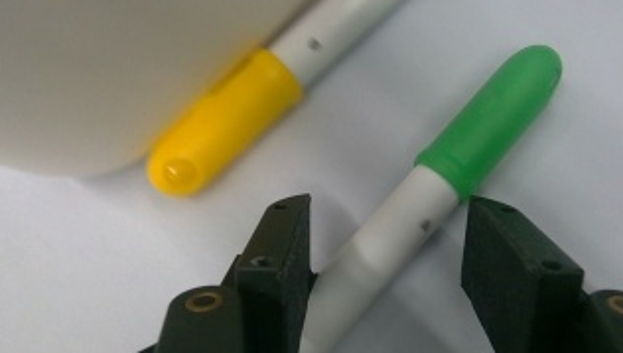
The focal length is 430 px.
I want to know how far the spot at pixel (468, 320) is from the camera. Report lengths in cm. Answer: 10.8 cm
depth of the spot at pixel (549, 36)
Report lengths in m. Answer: 0.125 m
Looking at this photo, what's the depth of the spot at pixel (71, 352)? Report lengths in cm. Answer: 12.3 cm
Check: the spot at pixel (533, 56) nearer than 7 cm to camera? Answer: nope
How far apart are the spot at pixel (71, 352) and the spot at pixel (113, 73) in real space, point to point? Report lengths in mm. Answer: 81 mm
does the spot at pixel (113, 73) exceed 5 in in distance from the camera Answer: nope
